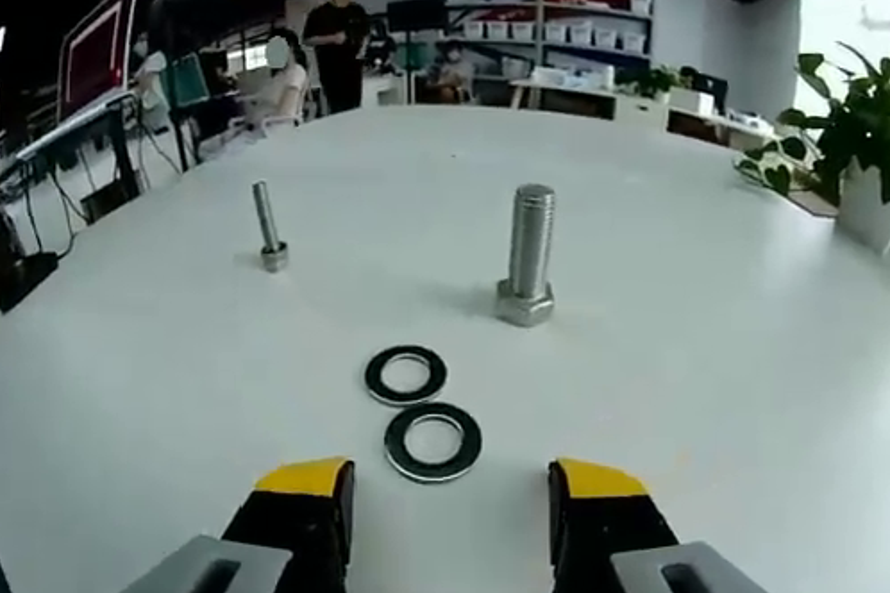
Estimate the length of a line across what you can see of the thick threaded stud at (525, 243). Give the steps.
Physical size: about 6.7 cm
Edges: (524, 326), (526, 184)
Apparent size = sqrt((526 - 524)^2 + (326 - 184)^2) = 142 px
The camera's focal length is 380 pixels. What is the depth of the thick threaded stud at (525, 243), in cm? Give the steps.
Distance = focal length * physical size / apparent size = 380 * 6.7 / 142 = 17.9 cm
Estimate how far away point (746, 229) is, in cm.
29.6
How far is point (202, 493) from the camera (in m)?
0.103
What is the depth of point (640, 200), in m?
0.338
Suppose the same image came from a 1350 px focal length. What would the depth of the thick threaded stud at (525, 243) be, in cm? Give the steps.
Distance = focal length * physical size / apparent size = 1350 * 6.7 / 142 = 63.7 cm
